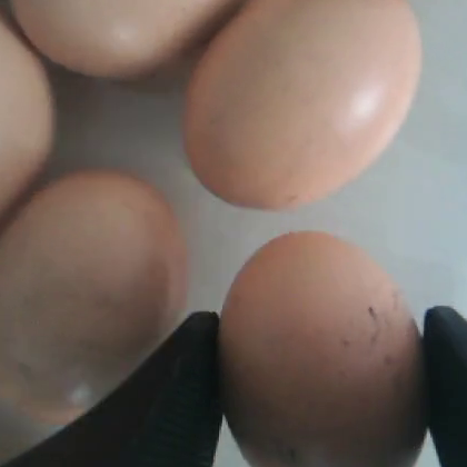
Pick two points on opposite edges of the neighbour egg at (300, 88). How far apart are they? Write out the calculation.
Actual span ≈ 4.4 cm
Edges: (232, 20), (372, 160)
Apparent span = √((372 − 232)² + (160 − 20)²) = 198 px
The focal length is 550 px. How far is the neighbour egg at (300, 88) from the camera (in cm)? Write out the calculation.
Distance from the camera = focal length × actual span / apparent span = 550 × 4.4 / 198 = 12.2 cm
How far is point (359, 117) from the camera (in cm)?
11.6
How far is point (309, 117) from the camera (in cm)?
11.2
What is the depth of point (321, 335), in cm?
9.5
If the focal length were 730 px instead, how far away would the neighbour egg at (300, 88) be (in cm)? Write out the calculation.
Distance from the camera = focal length × actual span / apparent span = 730 × 4.4 / 198 = 16.2 cm
